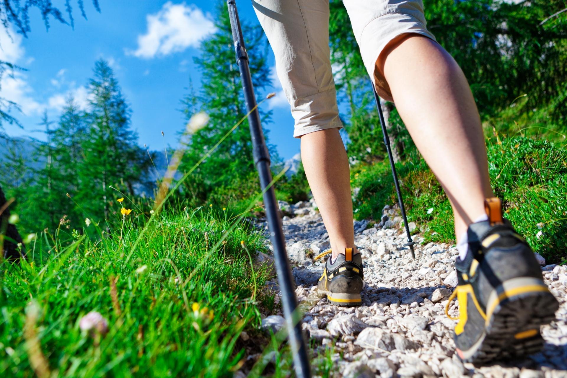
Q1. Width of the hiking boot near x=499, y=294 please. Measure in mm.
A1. 103 millimetres wide.

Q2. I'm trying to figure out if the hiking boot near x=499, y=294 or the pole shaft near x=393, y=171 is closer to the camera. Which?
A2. The hiking boot is closer.

